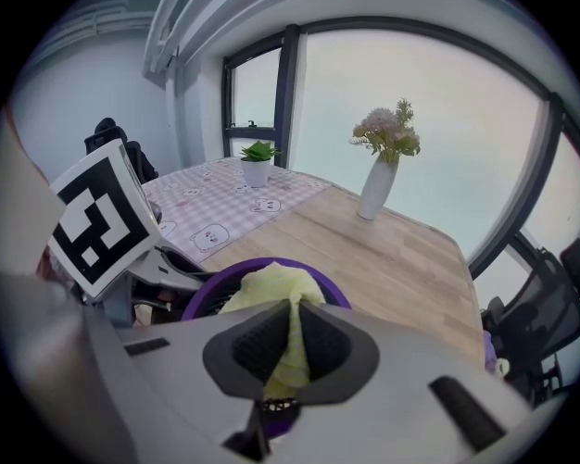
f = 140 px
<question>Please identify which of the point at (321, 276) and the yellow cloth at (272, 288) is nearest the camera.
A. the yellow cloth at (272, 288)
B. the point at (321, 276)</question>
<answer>A.</answer>
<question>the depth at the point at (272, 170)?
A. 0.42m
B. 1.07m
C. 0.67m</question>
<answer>C.</answer>
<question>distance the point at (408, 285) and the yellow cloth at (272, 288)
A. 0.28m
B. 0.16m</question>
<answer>A.</answer>
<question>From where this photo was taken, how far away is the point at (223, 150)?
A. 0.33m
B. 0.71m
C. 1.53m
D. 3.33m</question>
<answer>C.</answer>
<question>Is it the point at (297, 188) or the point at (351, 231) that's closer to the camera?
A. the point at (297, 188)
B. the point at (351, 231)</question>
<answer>B.</answer>
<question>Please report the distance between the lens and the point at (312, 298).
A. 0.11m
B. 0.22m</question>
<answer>A.</answer>
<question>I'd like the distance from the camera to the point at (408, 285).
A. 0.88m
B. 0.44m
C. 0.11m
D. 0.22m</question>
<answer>D.</answer>
